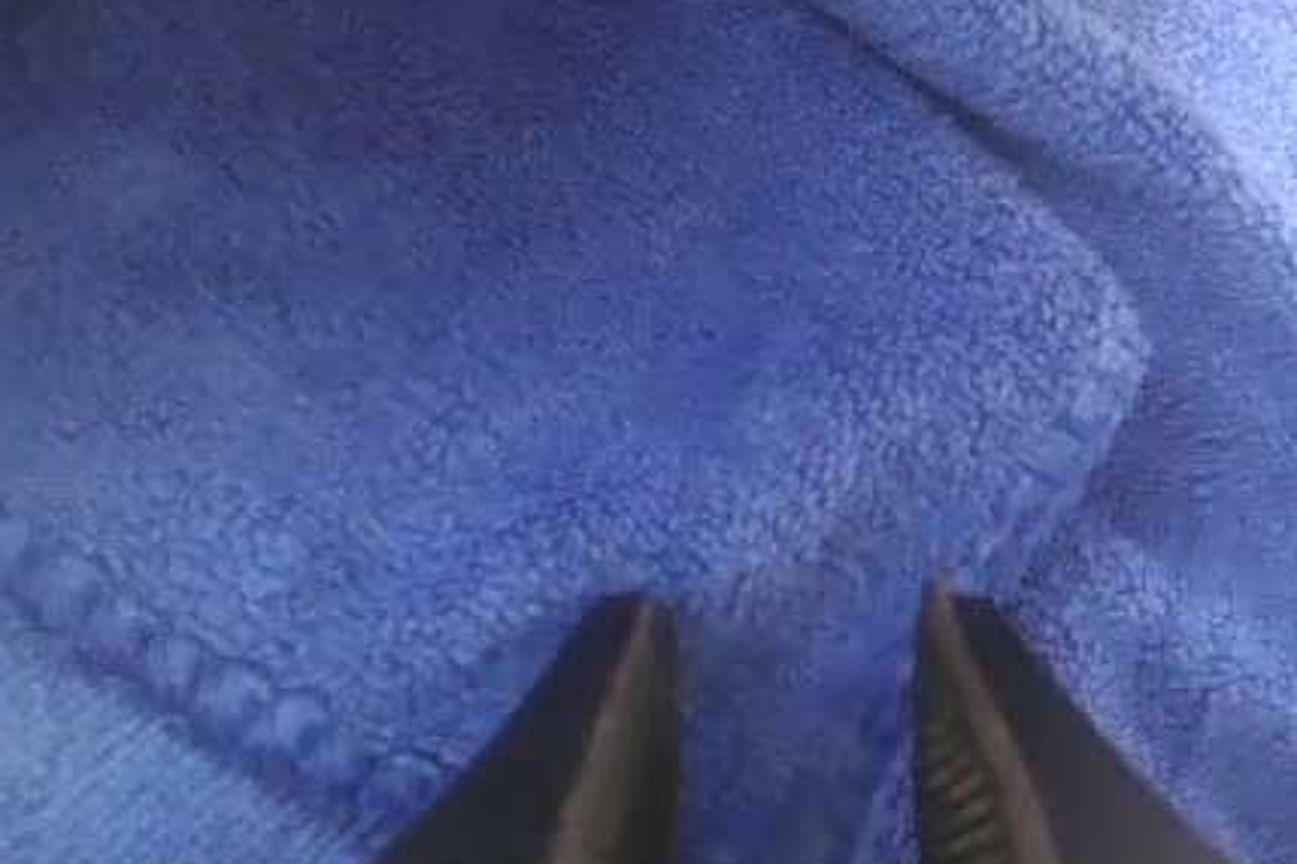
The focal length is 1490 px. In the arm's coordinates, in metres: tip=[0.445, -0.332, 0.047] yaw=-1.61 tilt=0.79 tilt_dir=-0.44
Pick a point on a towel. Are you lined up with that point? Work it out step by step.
Towel: at (719, 192)
Spot straight below the gripper: (719, 719)
Offset right in the picture ≈ 0.000 m
Offset up in the picture ≈ 0.054 m
Picture right, in the arm's axes = (cos(yaw), sin(yaw)) = (cos(-1.61), sin(-1.61)) = (-0.039, -0.999)
Picture up, in the arm's axes = (-sin(yaw), cos(yaw)) = (0.999, -0.039)
Move = offset right × picture right + offset up × picture up = 0.000 × (-0.039, -0.999) + 0.054 × (0.999, -0.039) = (0.054, -0.002) m
Goal = tip + move = (0.445, -0.332) + (0.054, -0.002) = (0.499, -0.334) m
Distance to move = √(0.054² + (-0.002)²) = 0.054 m
Lined up (within 0.02 m)? 0.054 ≥ 0.02, so no
